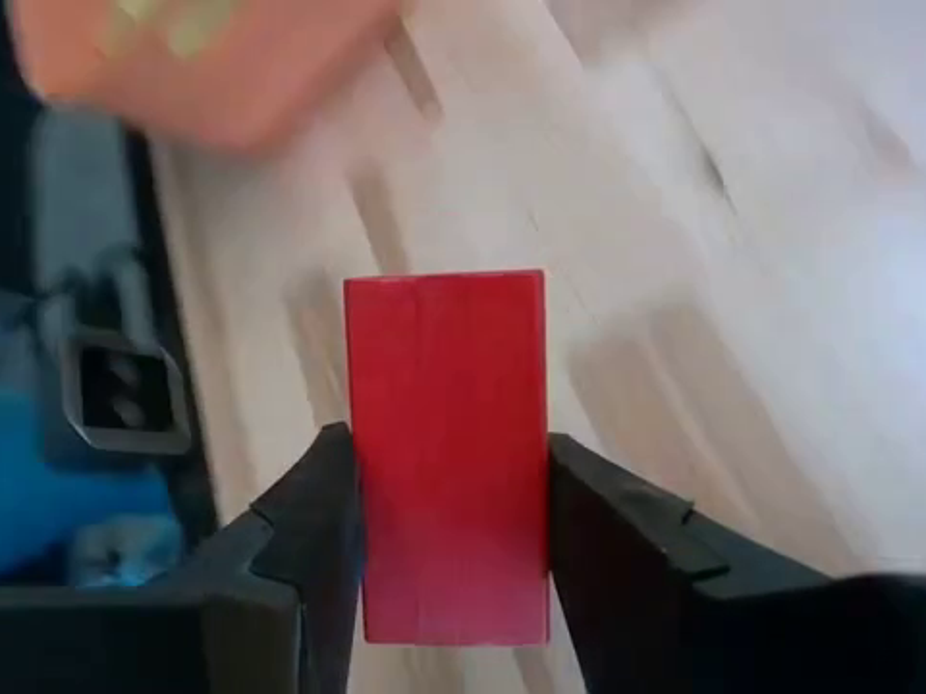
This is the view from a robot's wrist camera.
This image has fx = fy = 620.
Can I get the width of the red block at (x=446, y=338)? (Unit: centimetres) 2.8 cm.
From the camera, how far is the red block at (x=446, y=338)? (Unit: centimetres) 9.3 cm.
how long the red block at (x=446, y=338) is? (Unit: centimetres) 5.6 cm.
